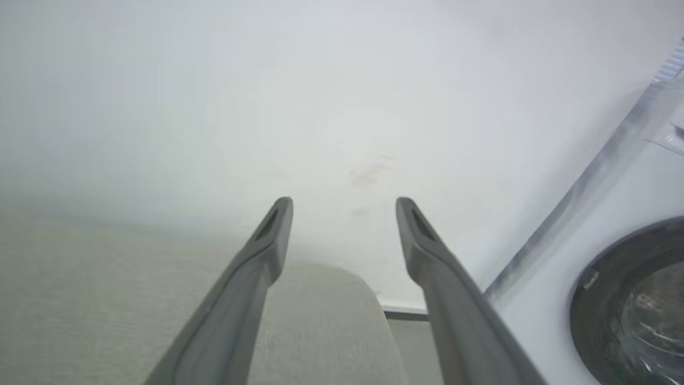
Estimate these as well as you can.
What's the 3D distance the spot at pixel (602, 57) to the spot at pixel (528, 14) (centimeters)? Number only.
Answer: 20
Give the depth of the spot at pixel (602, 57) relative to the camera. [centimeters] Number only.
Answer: 49
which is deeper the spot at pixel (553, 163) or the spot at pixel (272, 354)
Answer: spot at pixel (553, 163)
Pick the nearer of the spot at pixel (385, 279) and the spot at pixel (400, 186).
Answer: spot at pixel (400, 186)
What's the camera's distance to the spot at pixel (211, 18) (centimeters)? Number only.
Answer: 40
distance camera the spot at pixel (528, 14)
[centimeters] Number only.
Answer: 45
